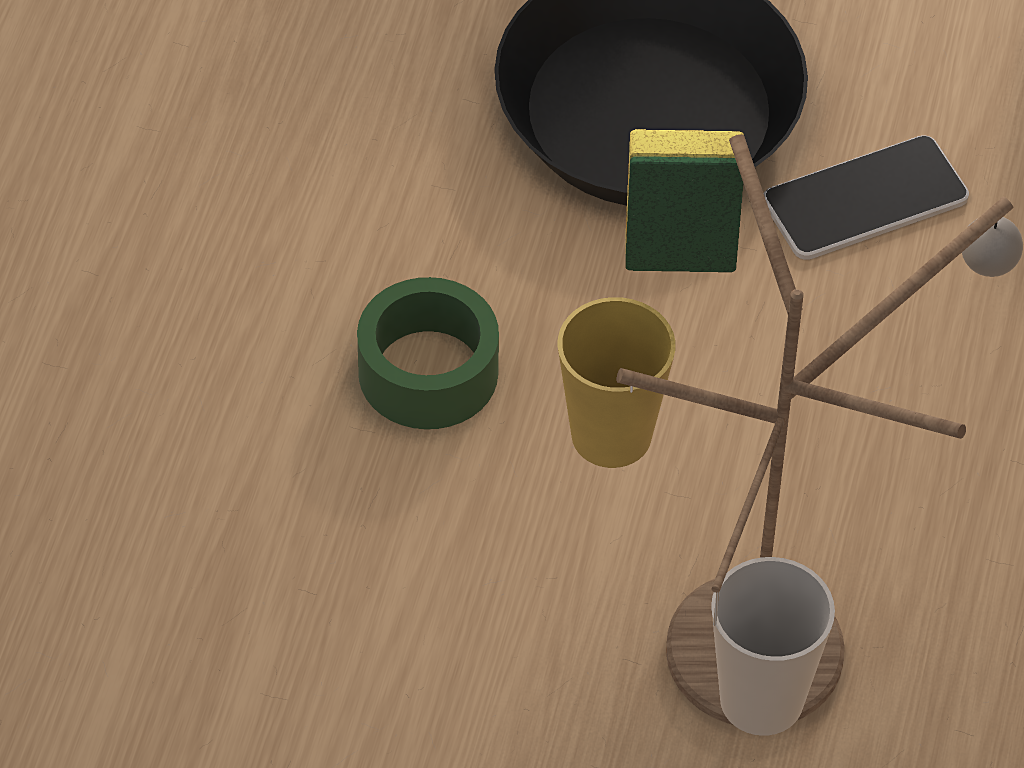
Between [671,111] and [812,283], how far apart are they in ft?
0.634

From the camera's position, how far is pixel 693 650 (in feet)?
8.689

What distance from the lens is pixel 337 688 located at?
2.643 metres

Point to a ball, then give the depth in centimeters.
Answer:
[995, 250], 243.5 centimeters

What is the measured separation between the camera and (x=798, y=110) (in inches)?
114.19

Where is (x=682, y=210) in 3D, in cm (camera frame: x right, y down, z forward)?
(10.8, -11.0, 242.4)

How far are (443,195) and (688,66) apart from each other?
0.229 meters

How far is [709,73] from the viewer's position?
297.6 cm

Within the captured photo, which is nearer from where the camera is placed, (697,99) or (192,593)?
(192,593)

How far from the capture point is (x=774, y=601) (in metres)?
2.423

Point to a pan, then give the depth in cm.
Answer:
(645, 79), 297.1 cm

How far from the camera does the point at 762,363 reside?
2.814 meters

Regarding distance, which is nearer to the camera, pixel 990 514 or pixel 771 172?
pixel 990 514

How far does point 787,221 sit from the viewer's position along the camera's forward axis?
288.3 cm

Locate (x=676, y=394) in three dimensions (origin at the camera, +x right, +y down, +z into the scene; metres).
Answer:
(0.104, 0.007, 2.409)

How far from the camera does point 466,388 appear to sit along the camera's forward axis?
2.749m

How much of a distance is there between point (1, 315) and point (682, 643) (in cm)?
57.7

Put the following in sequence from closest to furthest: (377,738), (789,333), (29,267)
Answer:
(789,333), (377,738), (29,267)

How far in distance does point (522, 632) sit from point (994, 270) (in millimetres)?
452
